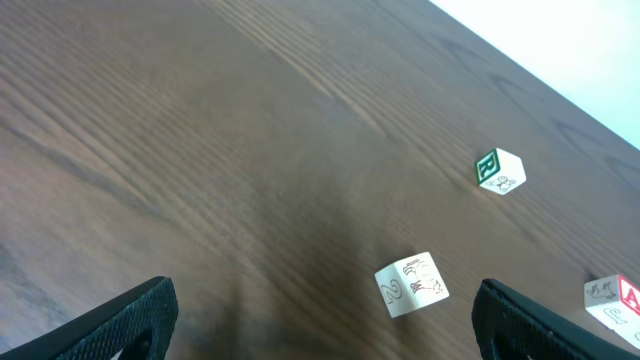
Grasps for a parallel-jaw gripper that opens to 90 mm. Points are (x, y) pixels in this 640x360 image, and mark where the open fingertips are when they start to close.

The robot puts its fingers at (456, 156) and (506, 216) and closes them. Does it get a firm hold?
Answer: No

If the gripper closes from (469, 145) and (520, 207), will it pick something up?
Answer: Yes

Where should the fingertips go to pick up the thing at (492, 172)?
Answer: [[469, 148], [518, 204]]

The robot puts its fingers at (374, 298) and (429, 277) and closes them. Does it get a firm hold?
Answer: Yes

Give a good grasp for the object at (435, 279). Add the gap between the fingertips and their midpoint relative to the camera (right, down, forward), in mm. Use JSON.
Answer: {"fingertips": [[389, 328], [411, 249]], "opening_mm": 61, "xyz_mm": [53, 72, 220]}

